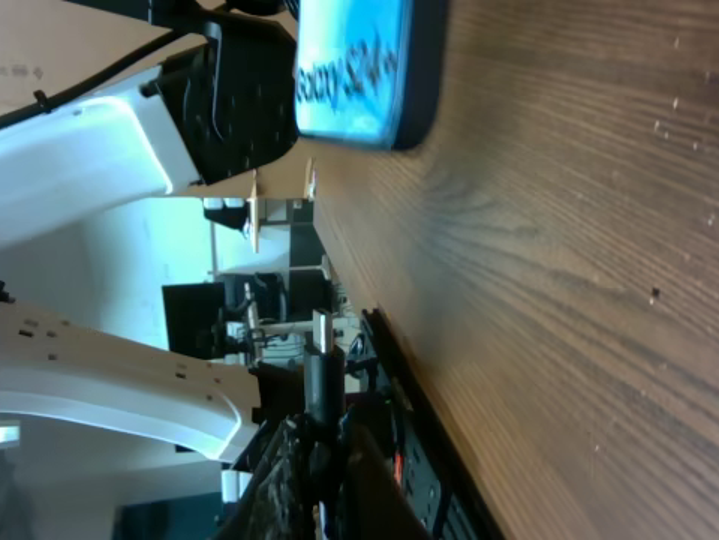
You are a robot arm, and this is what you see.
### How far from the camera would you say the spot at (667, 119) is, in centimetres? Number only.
19.8

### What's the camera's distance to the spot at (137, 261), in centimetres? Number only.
428.9

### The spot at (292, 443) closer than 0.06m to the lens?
no

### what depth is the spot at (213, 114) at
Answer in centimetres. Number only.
23.8

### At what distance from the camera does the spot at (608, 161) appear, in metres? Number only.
0.228

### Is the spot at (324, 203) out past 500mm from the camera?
yes

